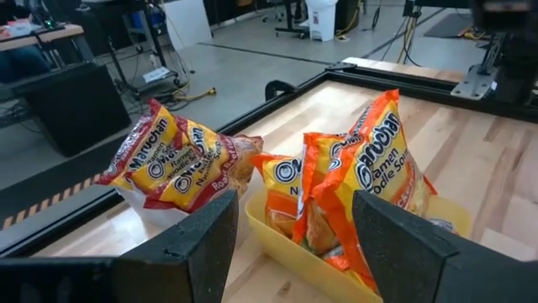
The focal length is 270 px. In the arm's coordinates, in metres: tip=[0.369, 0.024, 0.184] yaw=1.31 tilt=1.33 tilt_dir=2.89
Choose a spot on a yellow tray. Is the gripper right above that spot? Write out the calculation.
Yellow tray: pixel (286, 247)
Spot straight below the gripper: below the picture
Gap right in the picture ≈ -0.004 m
Gap up in the picture ≈ 0.083 m
Picture right, in the arm's axes = (cos(yaw), sin(yaw)) = (cos(1.31), sin(1.31)) = (0.258, 0.966)
Picture up, in the arm's axes = (-sin(yaw), cos(yaw)) = (-0.966, 0.258)
Move = gap right * picture right + gap up * picture up = -0.004 * (0.258, 0.966) + 0.083 * (-0.966, 0.258) = (-0.081, 0.018) m
New position = tip + move = (0.369, 0.024) + (-0.081, 0.018) = (0.288, 0.042) m
Length of the move = sqrt((-0.081)^2 + 0.018^2) = 0.083 m
Lined up (within 0.02 m)? 0.083 >= 0.02, so no
